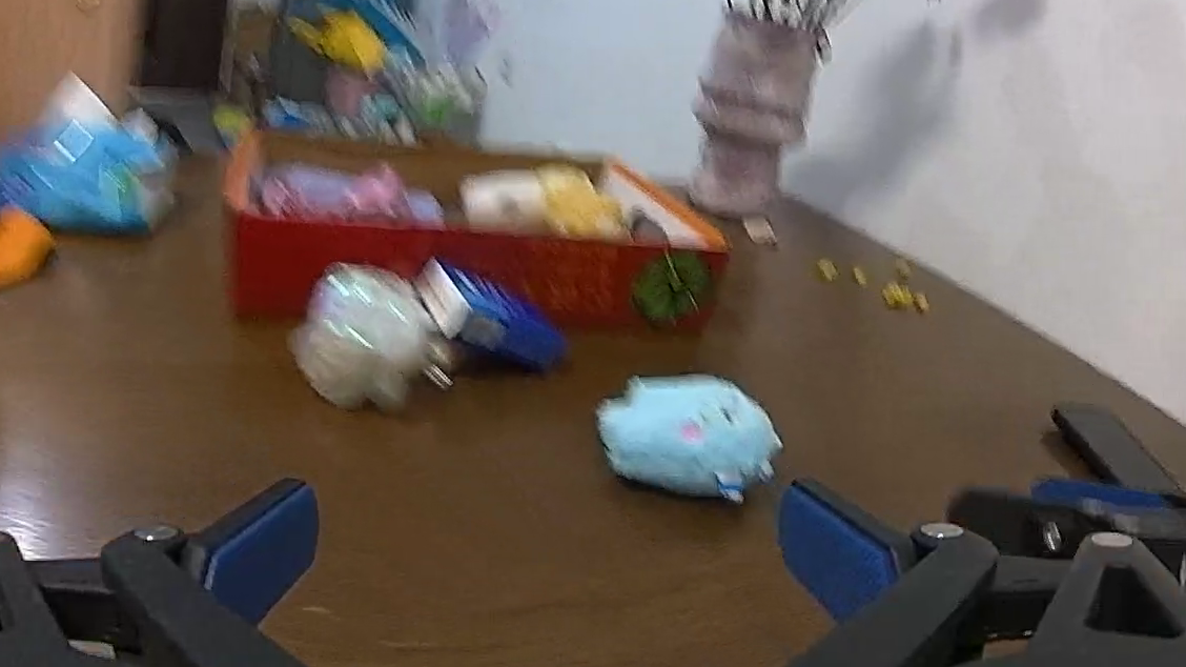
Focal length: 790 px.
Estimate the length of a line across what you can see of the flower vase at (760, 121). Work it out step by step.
True size ~ 13.3 cm
Endpoints: (694, 106), (805, 132)
Size in pixels = sqrt((805 - 694)**2 + (132 - 106)**2) = 114 px
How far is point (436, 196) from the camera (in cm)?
67.0
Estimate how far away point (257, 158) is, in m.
0.57
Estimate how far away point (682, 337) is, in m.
0.55
